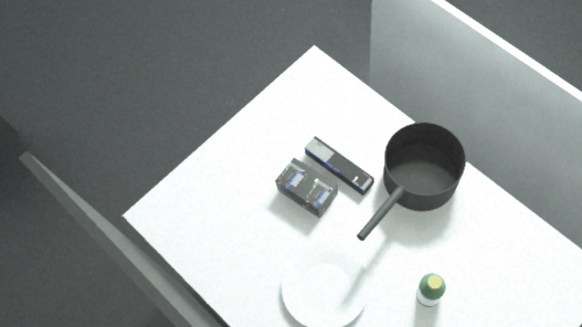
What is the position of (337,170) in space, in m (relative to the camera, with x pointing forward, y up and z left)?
(1.491, -0.019, -0.120)

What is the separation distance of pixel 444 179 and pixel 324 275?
1.314 ft

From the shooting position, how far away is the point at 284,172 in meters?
1.475

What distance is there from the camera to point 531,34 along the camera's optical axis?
245.9 centimetres

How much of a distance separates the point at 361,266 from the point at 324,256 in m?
0.097

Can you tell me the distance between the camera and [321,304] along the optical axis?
4.538ft

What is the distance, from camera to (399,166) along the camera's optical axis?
151.7cm

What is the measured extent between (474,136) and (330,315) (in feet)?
2.916

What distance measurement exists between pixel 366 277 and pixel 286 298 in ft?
0.645

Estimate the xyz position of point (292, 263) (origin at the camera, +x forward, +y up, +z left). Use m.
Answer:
(1.419, -0.245, -0.003)

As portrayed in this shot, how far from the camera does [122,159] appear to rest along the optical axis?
2398 mm

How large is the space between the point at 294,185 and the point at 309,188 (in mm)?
40

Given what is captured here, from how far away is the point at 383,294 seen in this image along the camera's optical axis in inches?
54.37

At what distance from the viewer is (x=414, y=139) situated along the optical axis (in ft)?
4.975

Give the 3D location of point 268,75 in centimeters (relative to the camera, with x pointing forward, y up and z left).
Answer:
(250.3, 37.3, 9.2)

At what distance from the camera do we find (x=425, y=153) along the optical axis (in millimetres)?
1525

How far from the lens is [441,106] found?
195.4 cm
